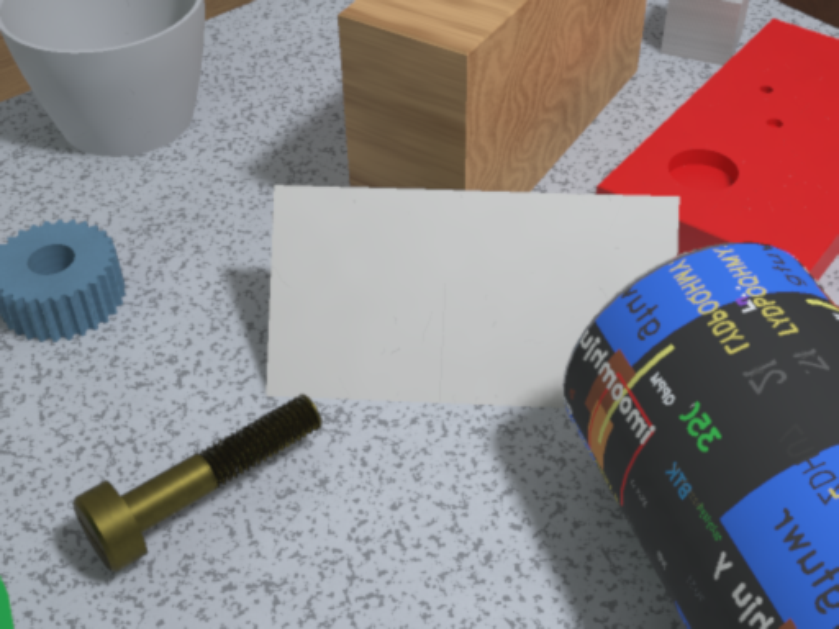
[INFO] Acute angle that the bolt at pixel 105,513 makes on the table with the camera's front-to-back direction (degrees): 53
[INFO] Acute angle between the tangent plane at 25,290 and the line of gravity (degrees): 89
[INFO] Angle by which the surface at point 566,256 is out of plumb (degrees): 45
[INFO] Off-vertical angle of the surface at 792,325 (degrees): 83
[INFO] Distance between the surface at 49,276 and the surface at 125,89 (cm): 8
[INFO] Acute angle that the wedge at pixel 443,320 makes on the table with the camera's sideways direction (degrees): 4
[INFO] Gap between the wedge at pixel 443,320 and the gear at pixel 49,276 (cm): 5
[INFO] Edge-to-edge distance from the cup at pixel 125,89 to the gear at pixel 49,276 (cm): 5
